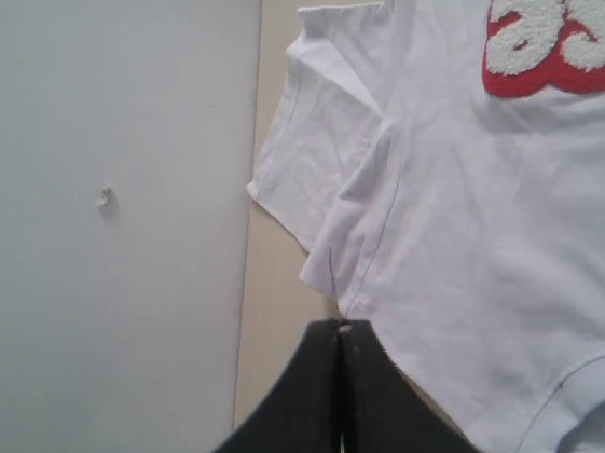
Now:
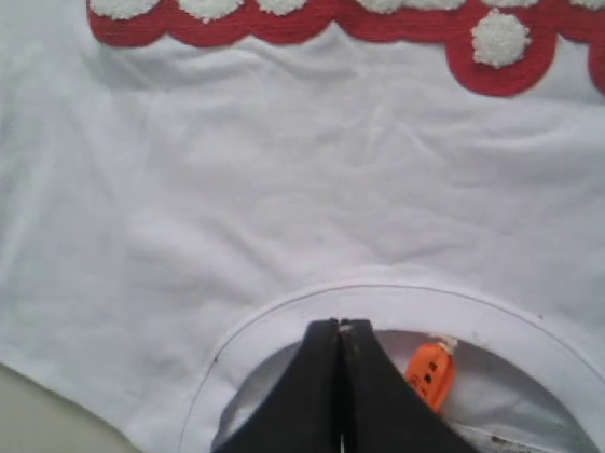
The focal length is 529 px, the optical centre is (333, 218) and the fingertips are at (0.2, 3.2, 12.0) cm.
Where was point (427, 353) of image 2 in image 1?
out of view
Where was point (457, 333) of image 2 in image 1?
out of view
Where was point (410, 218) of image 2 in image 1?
out of view
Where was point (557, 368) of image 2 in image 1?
out of view
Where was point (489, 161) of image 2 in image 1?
out of view
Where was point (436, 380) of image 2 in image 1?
out of view
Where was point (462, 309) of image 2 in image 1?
out of view
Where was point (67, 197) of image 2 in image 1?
[445, 221]
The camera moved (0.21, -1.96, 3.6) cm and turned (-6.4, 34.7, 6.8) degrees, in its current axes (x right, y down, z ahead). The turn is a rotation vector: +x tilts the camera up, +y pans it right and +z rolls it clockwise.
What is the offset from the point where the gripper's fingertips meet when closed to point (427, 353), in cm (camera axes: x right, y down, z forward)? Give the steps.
Match in image 1: out of view, so can't triangulate
Estimated depth ~ 19.8 cm
Right of the camera = (x - centre x) * depth / focal length = (427 - 333) * 19.8 / 529 = 3.5 cm
Down from the camera = (y - centre y) * depth / focal length = (353 - 218) * 19.8 / 529 = 5.1 cm
Offset = (right, down, depth) - fingertips = (3.5, 5.1, 19.8) - (0.2, 3.2, 12.0) = (3.3, 1.9, 7.8) cm
If I closed now, would that point be between the fingertips? no
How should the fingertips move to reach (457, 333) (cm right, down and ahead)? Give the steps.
Match in image 1: out of view, so can't triangulate
Estimated depth ~ 20.3 cm
Right of the camera = (x - centre x) * depth / focal length = (457 - 333) * 20.3 / 529 = 4.8 cm
Down from the camera = (y - centre y) * depth / focal length = (333 - 218) * 20.3 / 529 = 4.4 cm
Offset = (right, down, depth) - fingertips = (4.8, 4.4, 20.3) - (0.2, 3.2, 12.0) = (4.6, 1.2, 8.3) cm
If I closed now, would that point be between the fingertips? no
